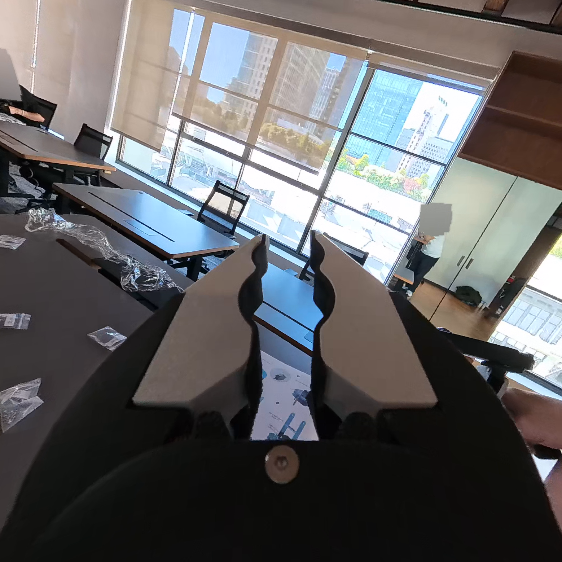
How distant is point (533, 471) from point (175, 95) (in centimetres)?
511.4

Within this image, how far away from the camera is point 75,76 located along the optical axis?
463.0cm

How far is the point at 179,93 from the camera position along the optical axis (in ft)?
13.409

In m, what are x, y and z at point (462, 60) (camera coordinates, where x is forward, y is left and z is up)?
(2.391, -1.623, 1.985)

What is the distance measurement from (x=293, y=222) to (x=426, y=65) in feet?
7.112

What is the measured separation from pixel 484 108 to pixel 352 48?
1.576m

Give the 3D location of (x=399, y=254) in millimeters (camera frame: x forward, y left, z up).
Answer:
(3236, -1357, 328)

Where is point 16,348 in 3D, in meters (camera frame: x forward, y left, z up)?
(0.442, 0.378, -0.094)

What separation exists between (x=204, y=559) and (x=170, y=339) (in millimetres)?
48

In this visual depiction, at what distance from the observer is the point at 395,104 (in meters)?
2.961

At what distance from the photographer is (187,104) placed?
4.088 meters

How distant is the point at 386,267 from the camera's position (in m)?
3.435

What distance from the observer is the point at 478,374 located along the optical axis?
0.069 meters

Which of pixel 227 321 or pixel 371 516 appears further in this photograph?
pixel 227 321

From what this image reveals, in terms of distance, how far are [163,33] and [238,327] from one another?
5.395 metres

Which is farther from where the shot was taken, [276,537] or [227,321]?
[227,321]

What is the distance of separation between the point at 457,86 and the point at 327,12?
60.26 inches

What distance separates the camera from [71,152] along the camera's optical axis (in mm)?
2767

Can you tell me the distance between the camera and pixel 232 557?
0.044 m

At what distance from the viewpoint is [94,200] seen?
2128 mm
